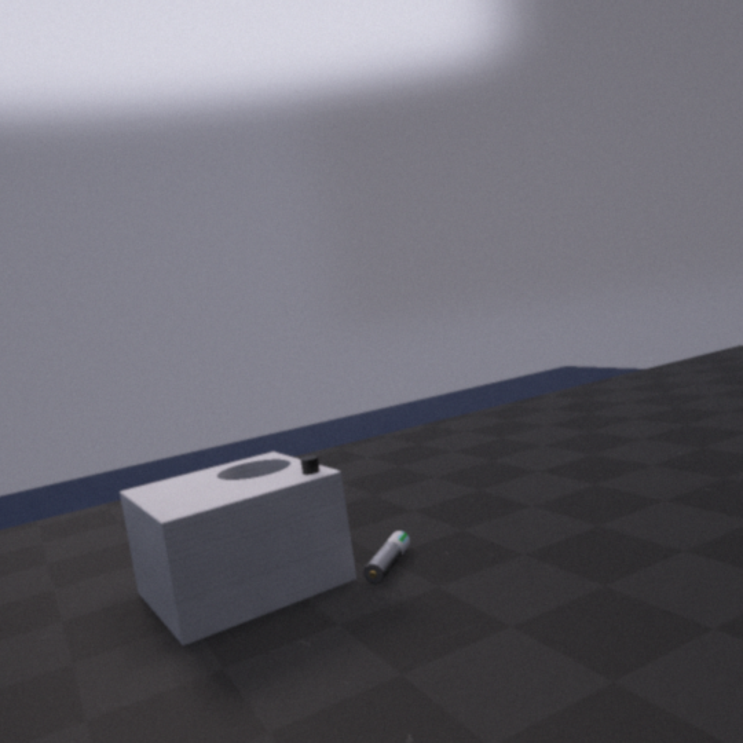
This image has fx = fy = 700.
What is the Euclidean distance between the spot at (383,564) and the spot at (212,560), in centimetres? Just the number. 8.3
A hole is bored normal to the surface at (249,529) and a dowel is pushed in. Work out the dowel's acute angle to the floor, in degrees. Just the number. 0
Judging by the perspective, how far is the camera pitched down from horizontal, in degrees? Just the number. 6
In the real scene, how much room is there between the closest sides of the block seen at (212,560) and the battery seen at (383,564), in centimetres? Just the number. 0.7
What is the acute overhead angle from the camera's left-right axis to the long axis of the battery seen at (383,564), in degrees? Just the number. 70
